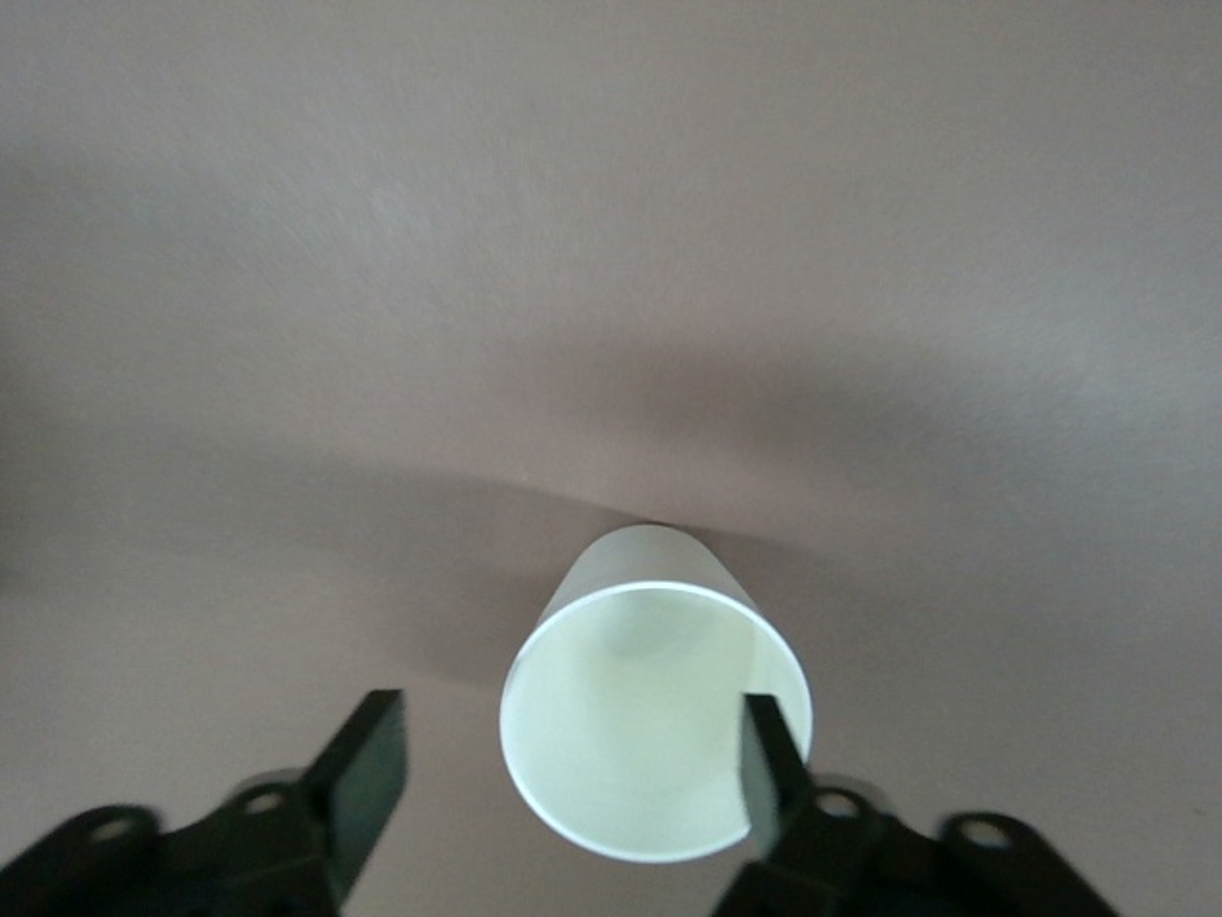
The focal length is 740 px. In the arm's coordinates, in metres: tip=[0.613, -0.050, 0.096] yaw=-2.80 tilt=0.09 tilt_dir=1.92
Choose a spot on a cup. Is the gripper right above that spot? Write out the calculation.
Cup: pixel (634, 669)
Going straight down, the gripper lands at: (587, 594)
Gap right in the picture ≈ 0.016 m
Gap up in the picture ≈ -0.026 m
Picture right, in the arm's axes = (cos(yaw), sin(yaw)) = (cos(-2.80), sin(-2.80)) = (-0.942, -0.335)
Picture up, in the arm's axes = (-sin(yaw), cos(yaw)) = (0.335, -0.942)
Move = gap right × picture right + gap up × picture up = 0.016 × (-0.942, -0.335) + (-0.026) × (0.335, -0.942) = (-0.024, 0.019) m
Target = tip + move = (0.613, -0.050) + (-0.024, 0.019) = (0.589, -0.031) m
Length of the move = √((-0.024)² + 0.019²) = 0.031 m
Lined up (within 0.02 m)? 0.031 ≥ 0.02, so no
